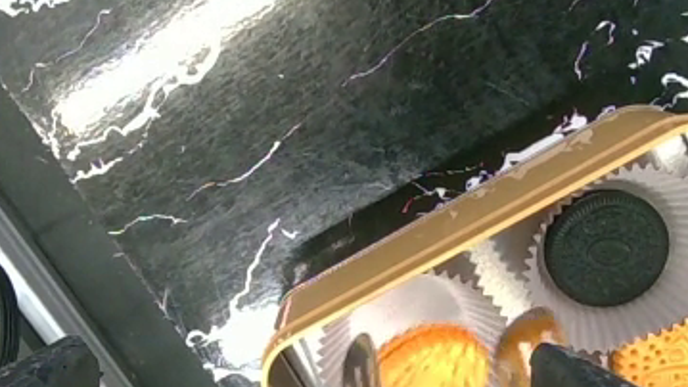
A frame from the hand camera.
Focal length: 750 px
Suppose a hand passes sideways just in front of the lens, blocking the round black cookie at (606, 244) later than the orange cookie at (435, 364). From which side, left or right, did it enter? Return JSON. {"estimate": "left"}
To set a block down between the orange cookie at (435, 364) and the round black cookie at (606, 244) in the image, which side of the orange cookie at (435, 364) should it go on, right or left? Return JSON. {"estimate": "right"}
